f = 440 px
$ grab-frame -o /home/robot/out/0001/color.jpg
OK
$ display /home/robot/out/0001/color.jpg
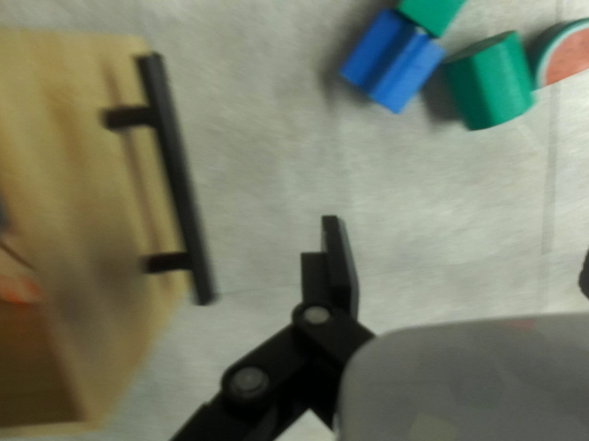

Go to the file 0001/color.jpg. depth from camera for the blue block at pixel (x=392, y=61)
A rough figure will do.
Approximately 226 mm.

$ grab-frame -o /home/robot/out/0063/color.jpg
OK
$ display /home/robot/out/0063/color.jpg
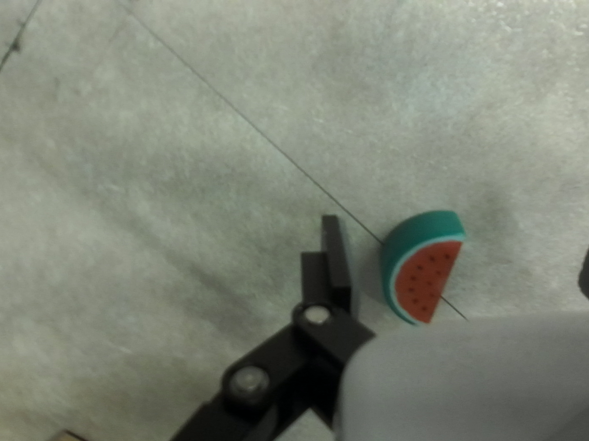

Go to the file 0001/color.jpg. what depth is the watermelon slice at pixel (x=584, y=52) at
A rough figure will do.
The camera is 231 mm from the watermelon slice at pixel (x=584, y=52).

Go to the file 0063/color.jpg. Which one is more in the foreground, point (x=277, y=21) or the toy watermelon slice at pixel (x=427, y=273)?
The closer one is point (x=277, y=21).

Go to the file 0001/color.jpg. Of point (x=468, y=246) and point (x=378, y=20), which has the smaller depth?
It looks like point (x=378, y=20) is nearer.

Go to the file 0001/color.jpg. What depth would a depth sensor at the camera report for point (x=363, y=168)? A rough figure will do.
287 mm from the camera.

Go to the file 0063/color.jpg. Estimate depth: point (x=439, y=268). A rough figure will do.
Depth: 182 mm.

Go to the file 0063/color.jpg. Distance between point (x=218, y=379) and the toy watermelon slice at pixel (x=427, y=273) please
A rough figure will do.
It comes to 142 mm.

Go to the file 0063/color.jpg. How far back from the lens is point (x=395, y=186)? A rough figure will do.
I'd estimate 186 mm.

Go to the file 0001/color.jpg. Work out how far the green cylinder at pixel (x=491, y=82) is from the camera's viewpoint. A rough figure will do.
Around 226 mm.

